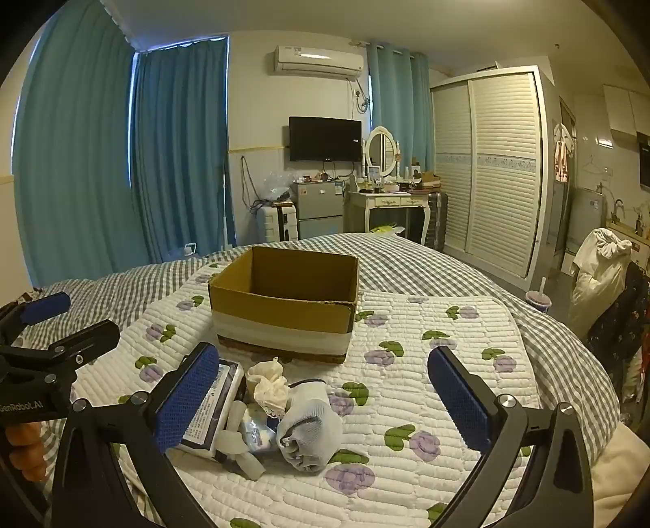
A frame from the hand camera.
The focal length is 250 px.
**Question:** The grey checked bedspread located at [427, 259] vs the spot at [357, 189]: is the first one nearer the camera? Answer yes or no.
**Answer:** Yes

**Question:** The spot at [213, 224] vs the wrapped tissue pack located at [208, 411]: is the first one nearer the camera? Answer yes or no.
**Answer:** No

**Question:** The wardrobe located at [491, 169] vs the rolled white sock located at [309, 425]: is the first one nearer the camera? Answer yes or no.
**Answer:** No

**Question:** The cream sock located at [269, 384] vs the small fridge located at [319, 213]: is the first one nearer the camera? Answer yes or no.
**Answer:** Yes

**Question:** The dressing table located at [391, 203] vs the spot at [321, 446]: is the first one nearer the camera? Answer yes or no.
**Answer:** No

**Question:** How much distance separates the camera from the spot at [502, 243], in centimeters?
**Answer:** The spot at [502, 243] lies at roughly 193.1 cm from the camera.

